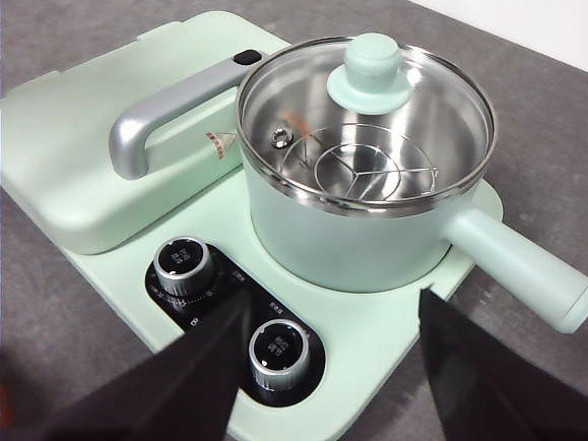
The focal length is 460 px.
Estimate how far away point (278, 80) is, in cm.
30.7
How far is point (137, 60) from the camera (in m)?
0.404
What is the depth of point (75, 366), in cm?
31.3
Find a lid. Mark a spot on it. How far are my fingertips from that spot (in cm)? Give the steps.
Where the fingertips would meet: pixel (336, 305), depth ~ 12.3 cm
Lid: pixel (360, 111), depth ~ 25.3 cm
Ahead = object depth - fingertip depth = 25.3 - 12.3 = 13.0 cm
Right of the fingertips ~ 1.4 cm
Down from the fingertips ~ -7.6 cm
Straight-line distance = sqrt(ahead**2 + right**2 + down**2) = sqrt(13.0**2 + 1.4**2 + (-7.6)**2) = 15.1 cm
